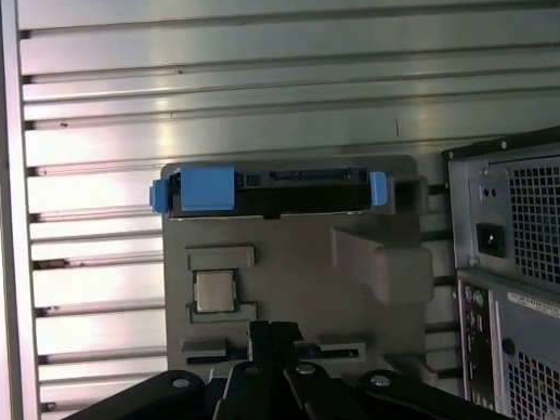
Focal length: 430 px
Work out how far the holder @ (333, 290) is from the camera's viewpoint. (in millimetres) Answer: approx. 361 millimetres
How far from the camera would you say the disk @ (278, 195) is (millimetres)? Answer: approx. 215 millimetres
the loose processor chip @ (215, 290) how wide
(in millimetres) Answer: approx. 34 millimetres
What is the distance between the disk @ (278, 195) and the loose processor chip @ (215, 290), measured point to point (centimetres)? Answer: approx. 16.4 centimetres
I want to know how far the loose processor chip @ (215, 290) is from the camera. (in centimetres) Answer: approx. 34.9 centimetres
